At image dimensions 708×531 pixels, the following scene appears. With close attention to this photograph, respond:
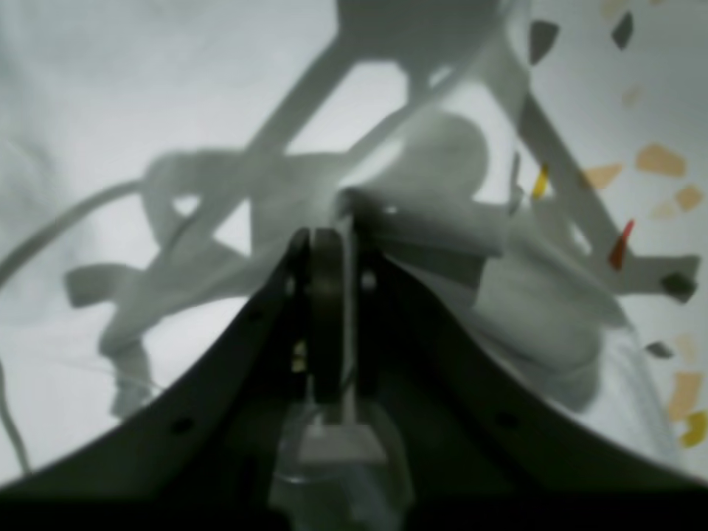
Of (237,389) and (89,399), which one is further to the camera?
(89,399)

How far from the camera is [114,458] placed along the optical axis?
49 mm

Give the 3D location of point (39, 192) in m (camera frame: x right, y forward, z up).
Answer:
(-0.089, 0.111, 0.021)

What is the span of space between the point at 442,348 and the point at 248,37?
0.094 meters

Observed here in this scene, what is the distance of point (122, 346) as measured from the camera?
0.415 ft

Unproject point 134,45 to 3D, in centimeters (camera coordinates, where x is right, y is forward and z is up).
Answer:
(-5.8, 10.5, 5.8)

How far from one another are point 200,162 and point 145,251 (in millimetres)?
32

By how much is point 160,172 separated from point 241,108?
0.030 m

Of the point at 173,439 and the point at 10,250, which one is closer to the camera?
the point at 173,439

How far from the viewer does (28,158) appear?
0.109 m

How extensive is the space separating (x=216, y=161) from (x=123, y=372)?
0.075 meters

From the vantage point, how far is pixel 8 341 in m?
0.122

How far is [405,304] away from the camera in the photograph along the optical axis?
0.278ft

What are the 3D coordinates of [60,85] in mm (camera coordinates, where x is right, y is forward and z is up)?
(-79, 105, 48)

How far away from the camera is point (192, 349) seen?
0.420 ft

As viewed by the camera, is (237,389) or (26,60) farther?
(26,60)

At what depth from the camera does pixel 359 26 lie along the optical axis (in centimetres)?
10.9

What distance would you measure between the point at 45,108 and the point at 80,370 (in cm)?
8.0

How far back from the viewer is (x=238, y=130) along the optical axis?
0.373 ft

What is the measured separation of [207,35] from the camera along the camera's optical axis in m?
0.106

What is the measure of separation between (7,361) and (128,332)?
4.0cm
